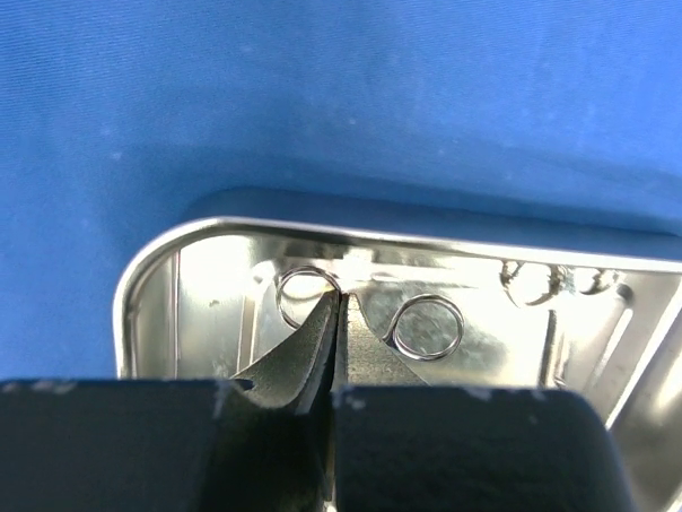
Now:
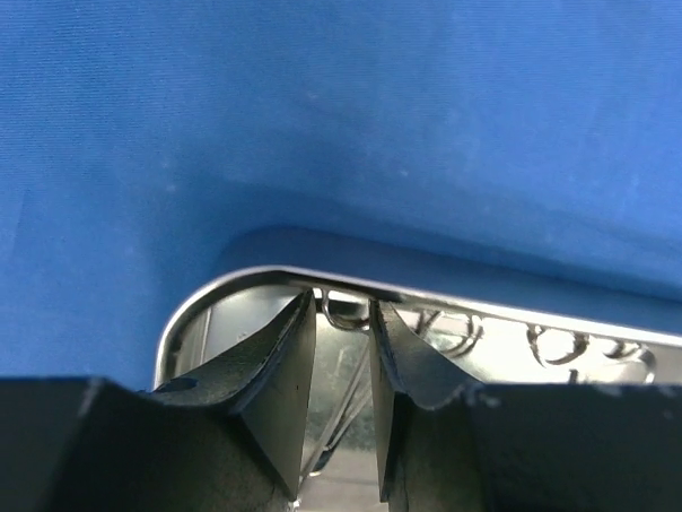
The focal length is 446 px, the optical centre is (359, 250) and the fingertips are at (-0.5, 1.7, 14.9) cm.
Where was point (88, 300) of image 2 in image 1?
[53, 278]
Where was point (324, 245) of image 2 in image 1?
[279, 202]
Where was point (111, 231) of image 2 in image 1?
[63, 205]
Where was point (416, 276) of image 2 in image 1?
[372, 221]
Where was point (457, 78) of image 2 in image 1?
[394, 17]
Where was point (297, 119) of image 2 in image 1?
[234, 74]
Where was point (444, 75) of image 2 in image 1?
[379, 15]
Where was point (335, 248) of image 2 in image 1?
[291, 201]
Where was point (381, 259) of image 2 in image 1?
[337, 210]
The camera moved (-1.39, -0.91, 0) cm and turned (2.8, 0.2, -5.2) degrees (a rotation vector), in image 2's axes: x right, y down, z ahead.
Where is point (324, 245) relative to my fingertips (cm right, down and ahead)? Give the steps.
Match in image 1: (279, 202)
Lens distortion: small
With the camera's turn undone = (279, 202) rotated by (-2.8, -0.2, 5.2) degrees = (281, 217)
Disparity in x = 281 - 324 = -43 px
Pixels from centre = 281 - 359 = -78 px
Depth = (focal length · move right - pixels from centre · move ahead) / disparity = (446 · (-1.39) - (-78) · 0) / (-43) = (-619.94 - 0) / (-43) = -619.94 / (-43) = 14.4 cm
Right of the camera = (x - centre x) · depth / focal length = (324 - 359) · 14.4 / 446 = -1.1 cm
Down from the camera = (y - centre y) · depth / focal length = (245 - 250) · 14.4 / 446 = -0.2 cm
Offset = (right, down, depth) - fingertips = (-1.1, -0.2, 14.4) - (-0.5, 1.7, 14.9) = (-0.6, -1.9, -0.5) cm
Would closing now pinch that exact spot? maybe
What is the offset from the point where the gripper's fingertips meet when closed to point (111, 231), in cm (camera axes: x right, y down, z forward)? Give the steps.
Match in image 1: (63, 205)
Lens distortion: small
With the camera's turn undone = (63, 205) rotated by (-2.8, -0.2, 5.2) degrees = (67, 200)
Disparity in x = 67 - 111 = -44 px
Pixels from centre = 67 - 359 = -292 px
Depth = (focal length · move right - pixels from centre · move ahead) / disparity = (446 · (-1.39) - (-292) · 0) / (-44) = (-619.94 - 0) / (-44) = -619.94 / (-44) = 14.1 cm
Right of the camera = (x - centre x) · depth / focal length = (111 - 359) · 14.1 / 446 = -7.8 cm
Down from the camera = (y - centre y) · depth / focal length = (231 - 250) · 14.1 / 446 = -0.6 cm
Offset = (right, down, depth) - fingertips = (-7.8, -0.6, 14.1) - (-0.5, 1.7, 14.9) = (-7.3, -2.3, -0.8) cm
Would closing now pinch that exact spot? no
